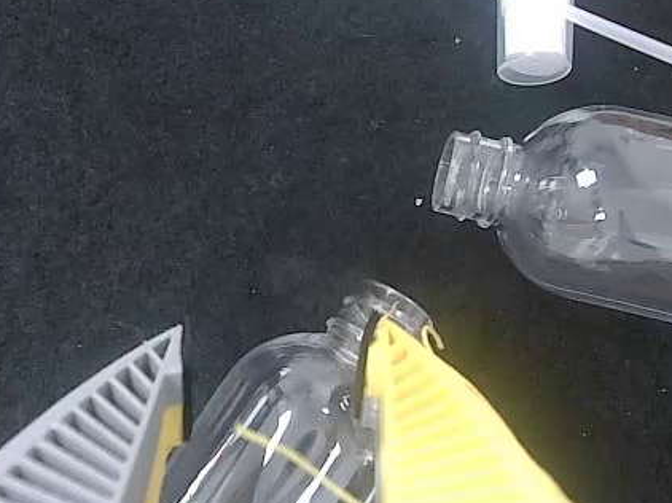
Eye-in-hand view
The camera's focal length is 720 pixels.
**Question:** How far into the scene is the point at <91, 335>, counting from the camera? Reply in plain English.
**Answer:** The distance from the camera to the point at <91, 335> is 0.17 m.

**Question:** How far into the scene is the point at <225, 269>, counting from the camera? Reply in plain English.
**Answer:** The distance from the camera to the point at <225, 269> is 0.18 m.

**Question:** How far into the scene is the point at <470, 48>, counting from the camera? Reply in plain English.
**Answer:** The distance from the camera to the point at <470, 48> is 0.20 m.

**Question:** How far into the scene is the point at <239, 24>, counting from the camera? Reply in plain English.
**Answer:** The distance from the camera to the point at <239, 24> is 0.19 m.

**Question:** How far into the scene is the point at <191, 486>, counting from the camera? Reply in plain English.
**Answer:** The distance from the camera to the point at <191, 486> is 0.15 m.

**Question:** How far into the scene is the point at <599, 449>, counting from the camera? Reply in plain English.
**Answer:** The distance from the camera to the point at <599, 449> is 0.17 m.

